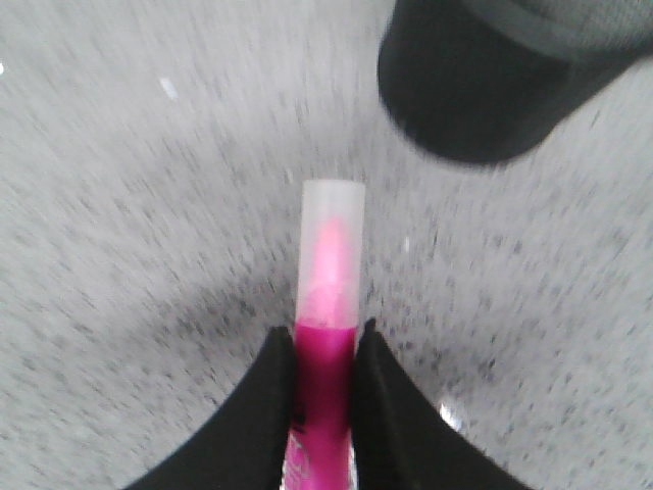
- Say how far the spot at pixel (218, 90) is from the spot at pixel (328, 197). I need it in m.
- 0.140 m
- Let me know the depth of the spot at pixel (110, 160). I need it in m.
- 0.223 m
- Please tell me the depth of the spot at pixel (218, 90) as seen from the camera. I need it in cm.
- 23.1 cm
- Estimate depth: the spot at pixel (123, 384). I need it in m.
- 0.204 m
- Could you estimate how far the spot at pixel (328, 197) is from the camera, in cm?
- 11.2 cm
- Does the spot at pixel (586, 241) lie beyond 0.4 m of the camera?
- no
